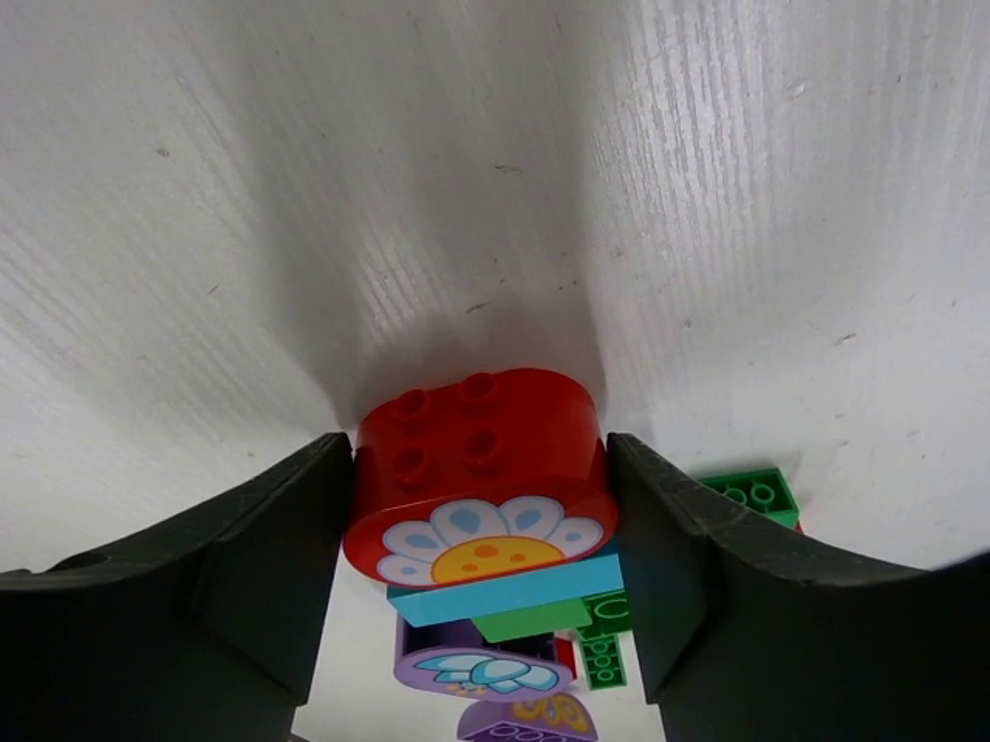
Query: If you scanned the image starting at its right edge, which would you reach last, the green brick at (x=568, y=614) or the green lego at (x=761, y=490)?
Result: the green brick
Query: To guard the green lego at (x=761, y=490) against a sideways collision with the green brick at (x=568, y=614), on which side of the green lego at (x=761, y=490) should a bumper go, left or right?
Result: left
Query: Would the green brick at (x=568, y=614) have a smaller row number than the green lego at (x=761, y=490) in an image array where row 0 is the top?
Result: no
